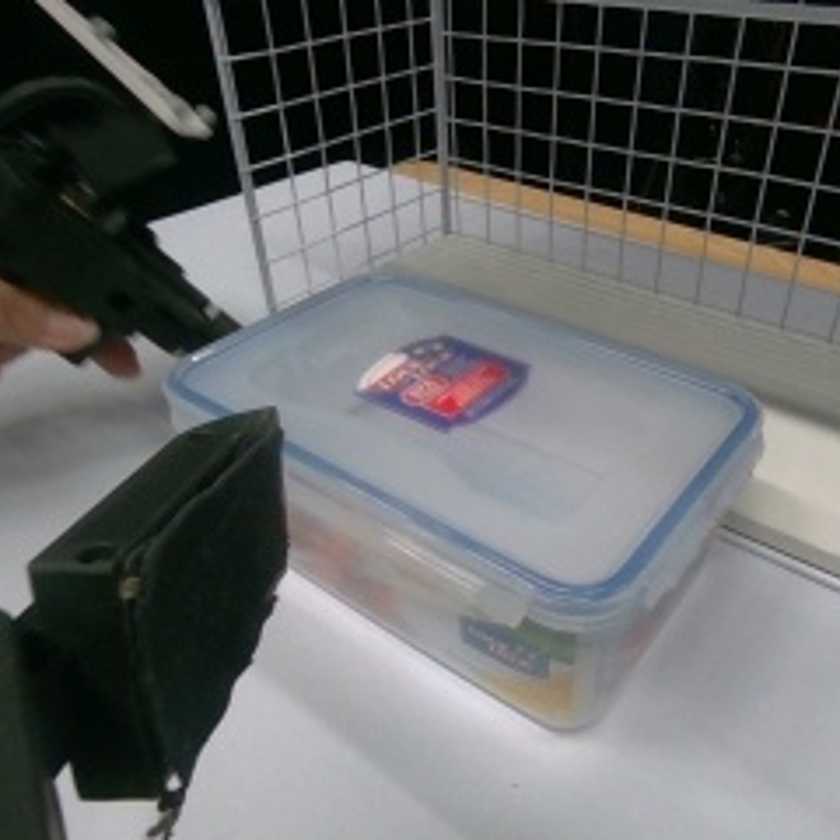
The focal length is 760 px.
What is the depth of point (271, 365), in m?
0.28
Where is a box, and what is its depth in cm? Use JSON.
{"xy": [470, 488], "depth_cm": 22.3}
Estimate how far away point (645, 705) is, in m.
0.24
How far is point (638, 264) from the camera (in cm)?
50.4
